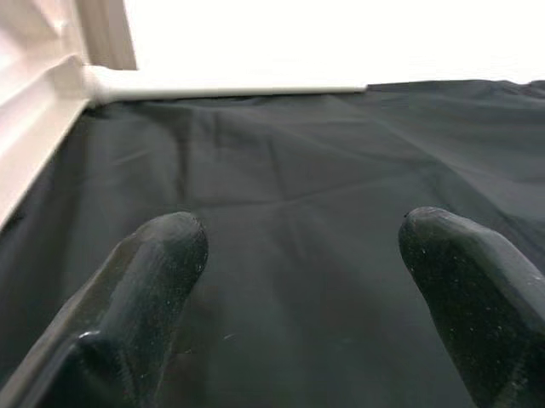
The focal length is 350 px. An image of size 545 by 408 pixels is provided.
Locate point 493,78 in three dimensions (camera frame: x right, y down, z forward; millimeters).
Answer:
(395, -227, 623)

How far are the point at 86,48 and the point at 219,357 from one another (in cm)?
44.5

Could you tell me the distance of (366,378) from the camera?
0.16 metres

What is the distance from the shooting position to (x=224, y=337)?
17.7 centimetres

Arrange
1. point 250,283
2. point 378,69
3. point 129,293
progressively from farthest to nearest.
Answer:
point 378,69 → point 250,283 → point 129,293

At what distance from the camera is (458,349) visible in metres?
0.07

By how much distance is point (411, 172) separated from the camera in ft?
1.13

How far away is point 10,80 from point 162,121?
5.88 inches

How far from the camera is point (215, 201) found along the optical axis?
28.5 cm

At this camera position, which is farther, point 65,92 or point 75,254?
point 65,92

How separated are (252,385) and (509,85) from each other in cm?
69.2

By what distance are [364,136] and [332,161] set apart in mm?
87

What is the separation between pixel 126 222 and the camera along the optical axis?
0.26 m

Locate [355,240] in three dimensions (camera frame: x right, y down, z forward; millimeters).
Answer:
(57, 26, 247)

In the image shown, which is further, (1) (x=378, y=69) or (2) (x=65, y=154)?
(1) (x=378, y=69)

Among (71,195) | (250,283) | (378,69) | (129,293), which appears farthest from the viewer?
(378,69)

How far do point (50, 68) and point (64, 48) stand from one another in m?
0.05

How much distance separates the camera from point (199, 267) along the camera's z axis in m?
0.10

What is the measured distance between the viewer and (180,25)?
19.41 inches

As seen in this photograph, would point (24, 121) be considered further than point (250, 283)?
Yes

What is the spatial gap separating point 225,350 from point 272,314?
3.3cm

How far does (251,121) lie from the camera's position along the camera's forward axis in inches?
16.73

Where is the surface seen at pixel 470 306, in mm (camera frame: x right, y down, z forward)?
(40, 21, 70)
